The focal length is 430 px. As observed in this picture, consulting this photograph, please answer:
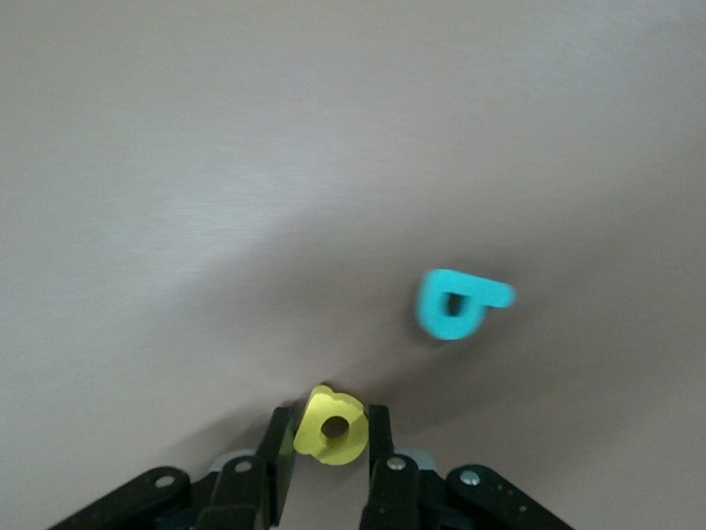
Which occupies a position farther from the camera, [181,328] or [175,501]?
[181,328]

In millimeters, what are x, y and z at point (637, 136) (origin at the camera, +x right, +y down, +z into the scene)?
(113, -54, 170)

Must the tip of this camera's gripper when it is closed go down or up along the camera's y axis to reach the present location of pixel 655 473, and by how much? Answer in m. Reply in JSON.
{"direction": "down", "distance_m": 0.023}

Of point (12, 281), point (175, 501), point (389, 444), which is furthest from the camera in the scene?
point (12, 281)

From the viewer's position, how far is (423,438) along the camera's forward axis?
0.17 meters

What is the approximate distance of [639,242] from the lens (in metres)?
0.17

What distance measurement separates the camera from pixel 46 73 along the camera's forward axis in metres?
0.15

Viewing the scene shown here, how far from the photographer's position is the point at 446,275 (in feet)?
0.53

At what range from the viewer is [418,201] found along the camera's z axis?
16.5 centimetres

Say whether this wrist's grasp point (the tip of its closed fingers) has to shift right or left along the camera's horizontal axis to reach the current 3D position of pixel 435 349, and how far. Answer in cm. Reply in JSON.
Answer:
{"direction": "right", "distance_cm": 4.1}

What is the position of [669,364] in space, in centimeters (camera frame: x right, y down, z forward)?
(13.0, 3.9, 17.6)

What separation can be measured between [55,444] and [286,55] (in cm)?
17.0

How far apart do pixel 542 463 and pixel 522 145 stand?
0.423 ft

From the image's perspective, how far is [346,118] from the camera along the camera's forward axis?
0.16 meters

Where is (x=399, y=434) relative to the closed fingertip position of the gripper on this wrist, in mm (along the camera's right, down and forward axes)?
(28, 3, 5)

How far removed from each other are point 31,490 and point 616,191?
0.836ft

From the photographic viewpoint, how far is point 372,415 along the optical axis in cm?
15.2

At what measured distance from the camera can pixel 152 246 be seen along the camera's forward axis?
159mm

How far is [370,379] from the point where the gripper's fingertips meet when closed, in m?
0.03

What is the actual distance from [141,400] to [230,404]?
33 millimetres

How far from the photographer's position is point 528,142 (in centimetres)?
16.7

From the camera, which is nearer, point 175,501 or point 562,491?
point 175,501

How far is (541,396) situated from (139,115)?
190 mm

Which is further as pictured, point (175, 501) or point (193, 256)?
point (193, 256)

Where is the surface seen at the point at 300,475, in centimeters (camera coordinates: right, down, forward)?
(-2.2, 8.1, 16.7)

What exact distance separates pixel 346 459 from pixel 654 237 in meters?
0.15

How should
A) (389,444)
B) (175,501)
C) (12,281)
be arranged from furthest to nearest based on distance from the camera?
(12,281)
(389,444)
(175,501)
